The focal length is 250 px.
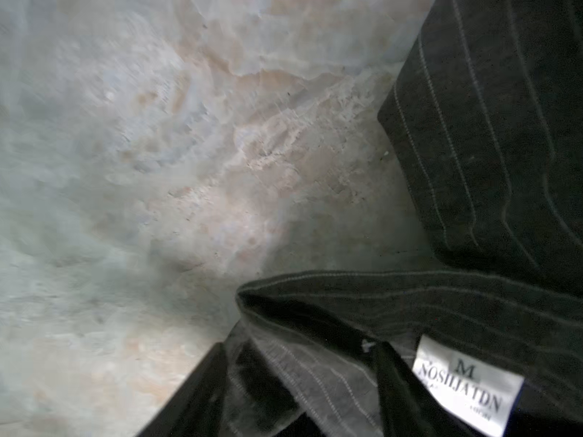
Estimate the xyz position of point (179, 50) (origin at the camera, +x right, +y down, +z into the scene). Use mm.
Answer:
(-58, -82, 129)

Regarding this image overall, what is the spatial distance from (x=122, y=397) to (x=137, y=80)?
0.683ft

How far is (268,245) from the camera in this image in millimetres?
143

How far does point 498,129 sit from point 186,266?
0.525 ft

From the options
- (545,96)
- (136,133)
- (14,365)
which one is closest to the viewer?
(545,96)

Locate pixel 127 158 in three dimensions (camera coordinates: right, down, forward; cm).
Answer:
(-9.5, -3.3, 14.6)

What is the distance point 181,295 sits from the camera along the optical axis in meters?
0.16

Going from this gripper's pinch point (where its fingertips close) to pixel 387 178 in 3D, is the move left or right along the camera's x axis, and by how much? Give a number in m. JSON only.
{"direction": "right", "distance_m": 0.049}

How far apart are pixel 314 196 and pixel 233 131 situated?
0.06m

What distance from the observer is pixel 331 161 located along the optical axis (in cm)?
12.8

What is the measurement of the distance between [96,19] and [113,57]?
0.02m

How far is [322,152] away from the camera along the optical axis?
0.418 feet

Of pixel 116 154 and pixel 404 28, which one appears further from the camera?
pixel 116 154

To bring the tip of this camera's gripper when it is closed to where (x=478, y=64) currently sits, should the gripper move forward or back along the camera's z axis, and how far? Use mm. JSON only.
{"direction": "back", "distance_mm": 28}

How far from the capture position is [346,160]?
0.417 feet

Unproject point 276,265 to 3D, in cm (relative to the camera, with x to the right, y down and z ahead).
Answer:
(-0.8, 2.6, 14.5)

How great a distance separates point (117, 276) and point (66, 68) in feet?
0.38

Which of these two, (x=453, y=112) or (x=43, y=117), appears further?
(x=43, y=117)

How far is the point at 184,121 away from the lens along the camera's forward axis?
136 millimetres

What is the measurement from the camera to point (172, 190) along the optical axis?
0.477ft

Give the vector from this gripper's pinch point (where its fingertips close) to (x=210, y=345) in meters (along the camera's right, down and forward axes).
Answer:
(-0.056, 0.031, 0.073)

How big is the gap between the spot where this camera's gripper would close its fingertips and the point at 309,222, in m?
0.06

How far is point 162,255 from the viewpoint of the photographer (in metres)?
0.15

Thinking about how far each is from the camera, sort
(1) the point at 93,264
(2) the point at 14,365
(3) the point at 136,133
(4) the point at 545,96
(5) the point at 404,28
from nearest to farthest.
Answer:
(4) the point at 545,96 < (5) the point at 404,28 < (3) the point at 136,133 < (1) the point at 93,264 < (2) the point at 14,365

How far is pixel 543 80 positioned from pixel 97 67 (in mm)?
192

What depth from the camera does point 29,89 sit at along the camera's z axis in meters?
0.14

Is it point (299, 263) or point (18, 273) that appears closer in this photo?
point (299, 263)
